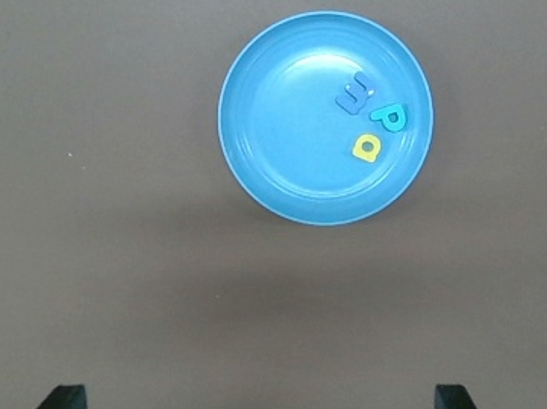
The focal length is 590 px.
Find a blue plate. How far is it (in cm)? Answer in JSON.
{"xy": [281, 123], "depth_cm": 55.7}
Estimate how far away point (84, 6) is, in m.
0.54
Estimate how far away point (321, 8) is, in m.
0.55
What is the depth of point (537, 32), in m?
0.55
